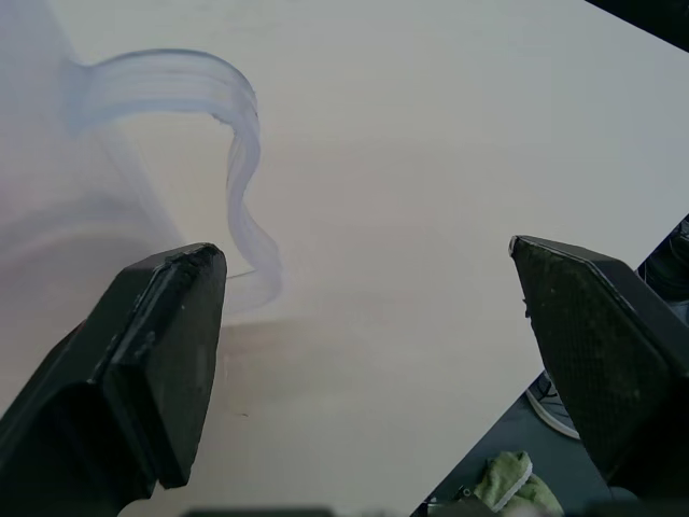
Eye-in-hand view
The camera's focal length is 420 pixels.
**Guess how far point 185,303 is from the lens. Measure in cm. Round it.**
7 cm

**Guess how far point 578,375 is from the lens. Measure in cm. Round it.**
7 cm

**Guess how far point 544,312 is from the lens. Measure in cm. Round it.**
8 cm

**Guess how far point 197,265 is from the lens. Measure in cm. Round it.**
8 cm

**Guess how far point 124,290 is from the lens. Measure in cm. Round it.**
7 cm

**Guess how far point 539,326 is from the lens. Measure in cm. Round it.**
9 cm

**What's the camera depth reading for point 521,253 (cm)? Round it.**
10 cm

